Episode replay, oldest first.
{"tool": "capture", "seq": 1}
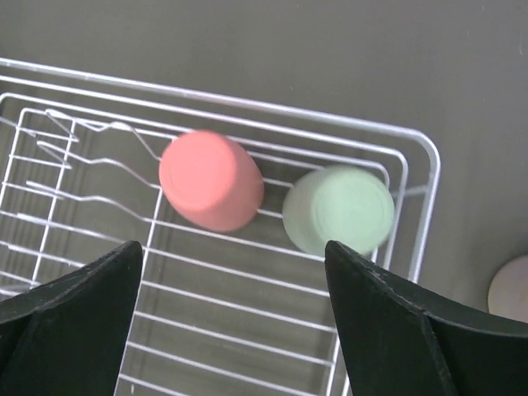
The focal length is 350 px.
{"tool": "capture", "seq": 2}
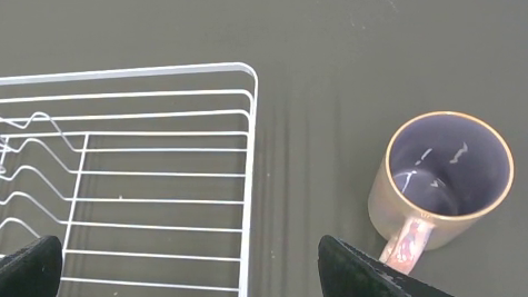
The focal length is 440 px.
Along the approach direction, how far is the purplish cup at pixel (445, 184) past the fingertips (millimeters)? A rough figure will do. Approximately 181 mm.
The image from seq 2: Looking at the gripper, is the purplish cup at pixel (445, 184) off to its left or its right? Right.
